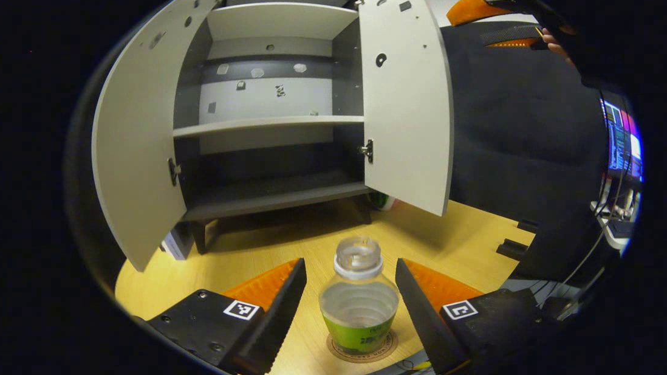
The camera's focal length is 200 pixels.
Seen from the camera, pixel (307, 84) lies at a depth of 616 millimeters.
Measured from the camera, pixel (211, 107) is 512 millimeters away.
Judging by eye, pixel (398, 112) is 326 millimeters from the camera.
The estimated depth of pixel (301, 101) from the camera is 631 millimeters.
Pixel (402, 192) has a depth from the camera of 363 millimeters.
Pixel (384, 166) has a depth from the camera of 405 millimeters.
The camera sees pixel (218, 259) at a depth of 373 millimeters.
